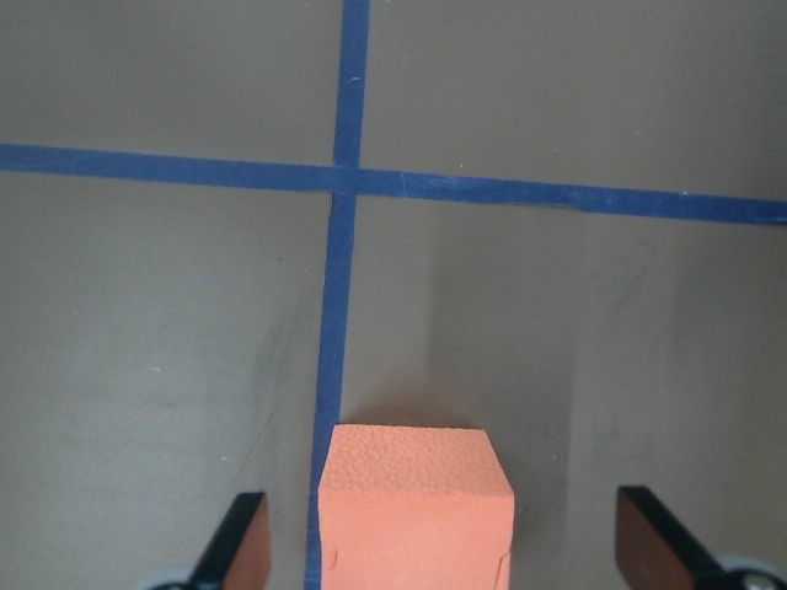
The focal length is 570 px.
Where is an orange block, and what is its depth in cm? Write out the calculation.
Position in the image: (416, 500)
Edge pixels: (319, 507), (513, 507)
Apparent span = 513 - 319 = 194 px
Real span: about 5.8 cm
Depth = focal length * real span / apparent span = 570 * 5.8 / 194 = 17.0 cm
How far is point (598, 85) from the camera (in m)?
0.215
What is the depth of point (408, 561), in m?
0.171
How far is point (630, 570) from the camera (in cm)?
13.7
